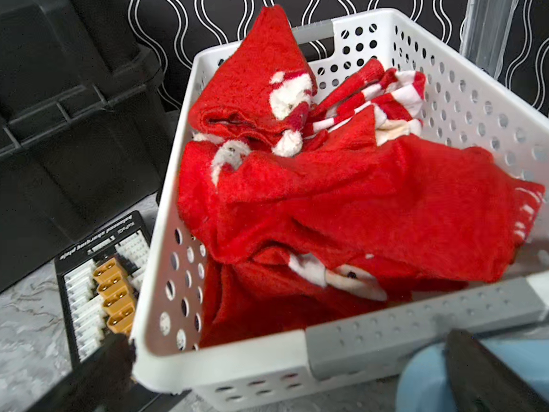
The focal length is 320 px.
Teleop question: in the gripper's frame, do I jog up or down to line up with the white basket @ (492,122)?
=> Up.
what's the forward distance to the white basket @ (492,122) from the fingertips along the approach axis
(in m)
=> 0.136 m.
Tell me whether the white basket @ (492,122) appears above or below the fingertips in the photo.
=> Above.
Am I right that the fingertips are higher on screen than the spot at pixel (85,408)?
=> Yes.
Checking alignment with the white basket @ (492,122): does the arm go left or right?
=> Right.
